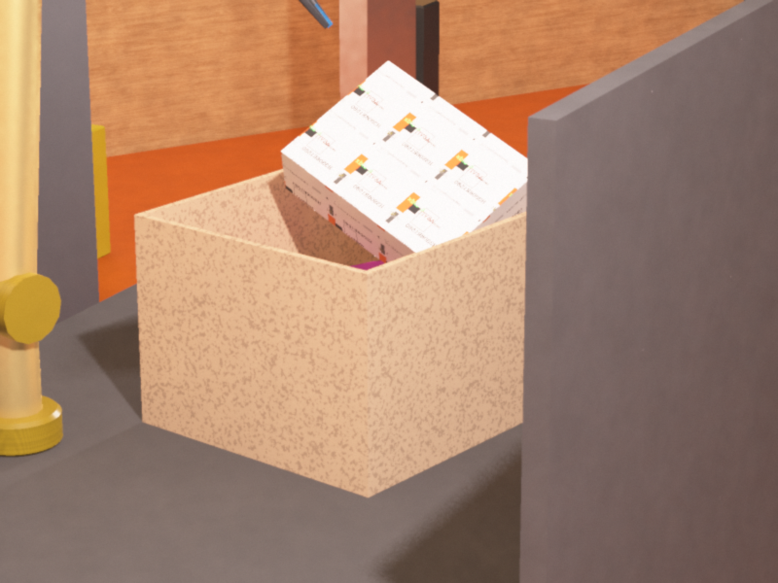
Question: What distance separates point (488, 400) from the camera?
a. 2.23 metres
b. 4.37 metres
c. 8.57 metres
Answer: a.

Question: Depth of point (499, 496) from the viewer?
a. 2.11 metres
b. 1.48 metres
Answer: a.

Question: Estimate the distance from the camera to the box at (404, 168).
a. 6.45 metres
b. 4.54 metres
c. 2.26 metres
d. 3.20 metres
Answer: c.

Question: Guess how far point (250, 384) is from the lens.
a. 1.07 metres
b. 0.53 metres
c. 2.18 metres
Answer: c.

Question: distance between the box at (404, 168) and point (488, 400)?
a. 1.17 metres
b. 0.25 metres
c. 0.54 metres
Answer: b.

